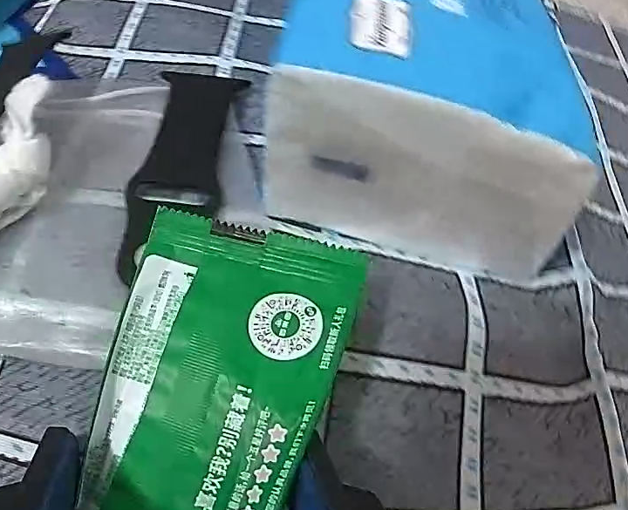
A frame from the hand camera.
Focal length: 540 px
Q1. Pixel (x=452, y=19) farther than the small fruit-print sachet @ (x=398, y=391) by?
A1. no small fruit-print sachet in this image

